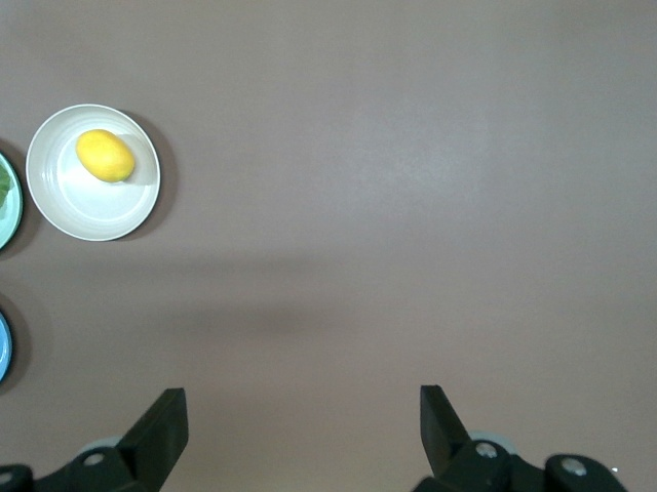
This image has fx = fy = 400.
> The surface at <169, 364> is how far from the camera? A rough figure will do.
Roughly 25 in from the viewpoint.
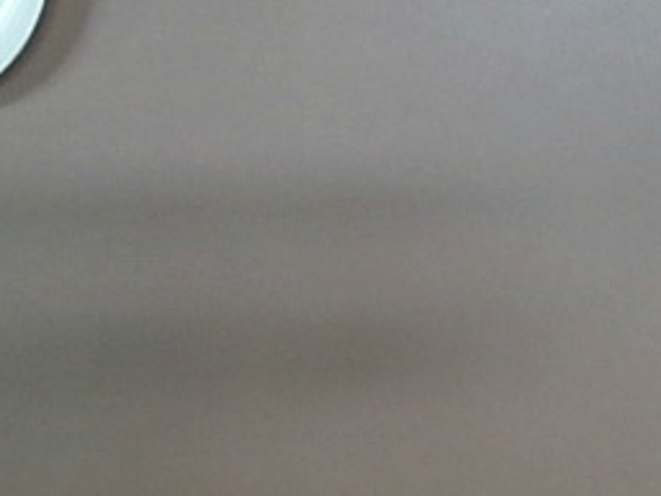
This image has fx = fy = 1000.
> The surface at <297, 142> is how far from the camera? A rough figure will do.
Roughly 25 in from the viewpoint.
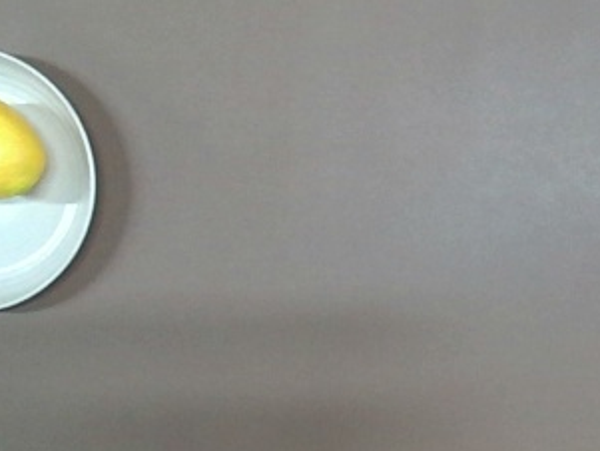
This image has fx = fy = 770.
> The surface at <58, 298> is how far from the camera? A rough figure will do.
Roughly 25 in from the viewpoint.
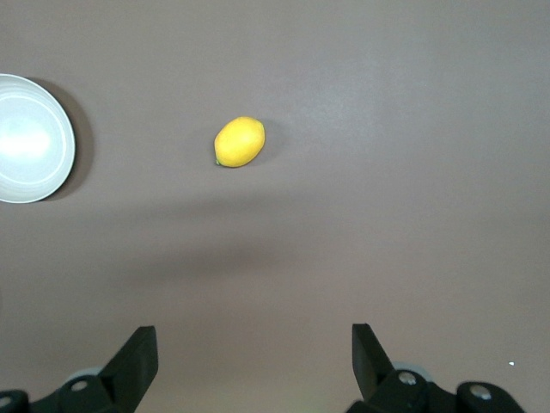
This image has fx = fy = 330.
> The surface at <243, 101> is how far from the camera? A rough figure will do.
Roughly 21 in from the viewpoint.
